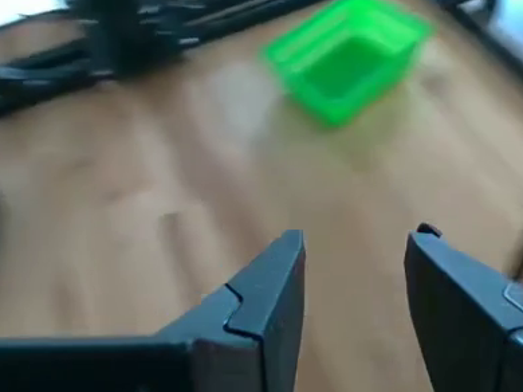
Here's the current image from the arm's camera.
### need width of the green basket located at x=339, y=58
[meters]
About 0.155 meters.

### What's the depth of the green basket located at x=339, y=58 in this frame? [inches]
About 21.2 inches.

